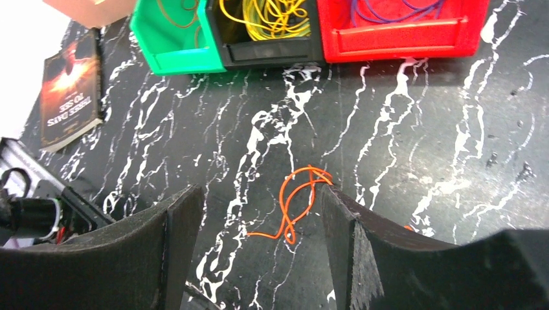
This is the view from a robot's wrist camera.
Which side of the image is free of the green bin seen at (162,45), right or left?
Right
Once the photo is flipped top to bottom, which side of the frame holds the green bin seen at (162,45), left or right?
Left
